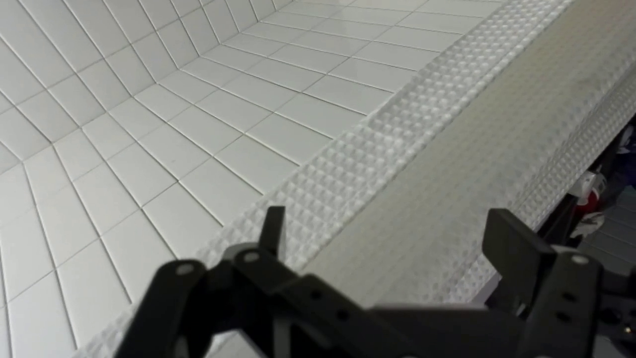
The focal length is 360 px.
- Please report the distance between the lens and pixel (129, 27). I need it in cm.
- Roughly 87.3 cm.
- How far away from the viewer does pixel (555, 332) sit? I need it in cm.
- About 7.7 cm from the camera.
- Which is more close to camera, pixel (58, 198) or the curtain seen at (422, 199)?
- It looks like the curtain seen at (422, 199) is nearer.
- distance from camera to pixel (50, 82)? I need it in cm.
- 81.6 cm or so.
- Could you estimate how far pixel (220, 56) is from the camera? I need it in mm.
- Approximately 1003 mm.
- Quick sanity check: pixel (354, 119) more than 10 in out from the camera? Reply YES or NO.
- YES
